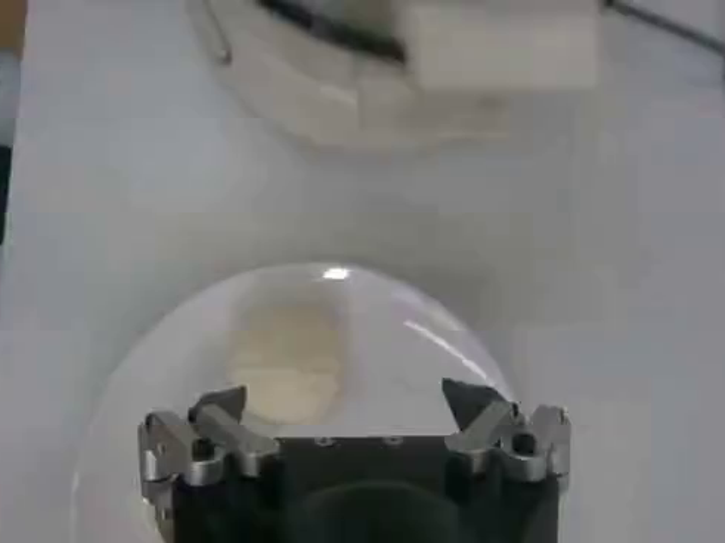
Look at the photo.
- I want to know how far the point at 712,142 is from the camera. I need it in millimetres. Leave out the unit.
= 441
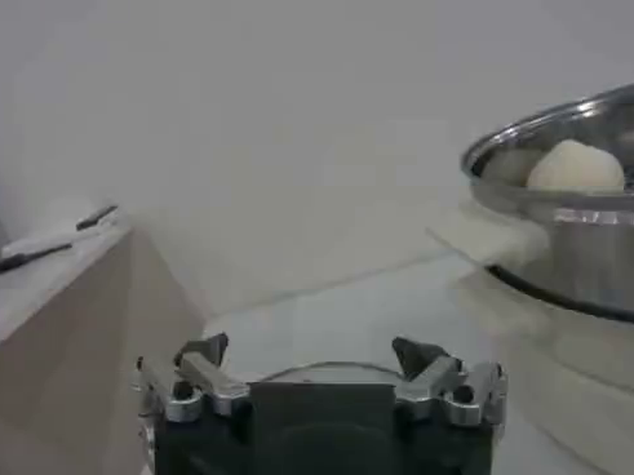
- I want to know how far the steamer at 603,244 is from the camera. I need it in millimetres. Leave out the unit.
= 232
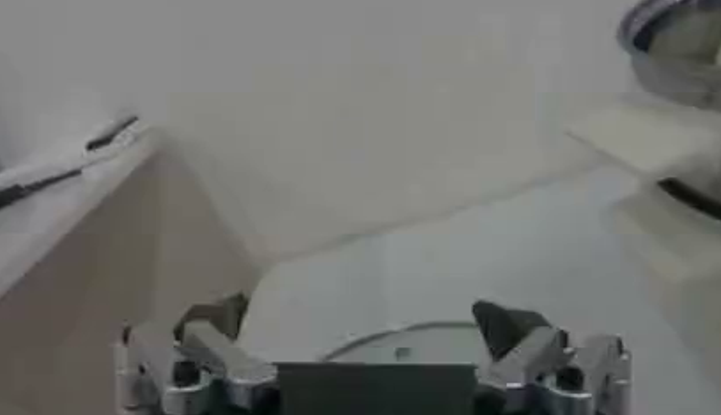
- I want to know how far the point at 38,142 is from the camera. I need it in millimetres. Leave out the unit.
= 681
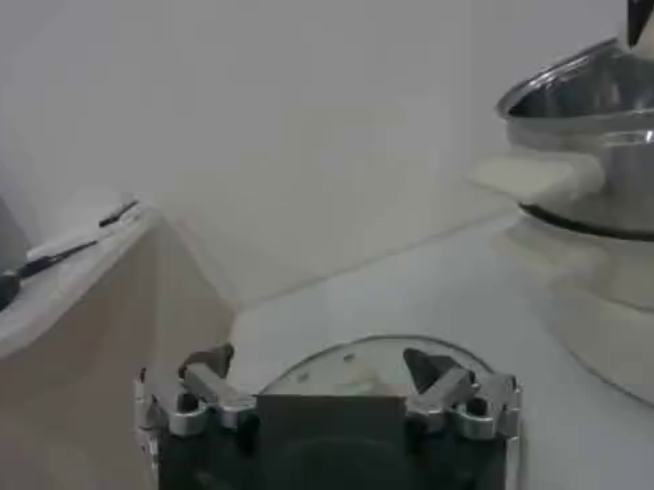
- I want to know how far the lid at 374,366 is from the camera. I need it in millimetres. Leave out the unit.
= 458
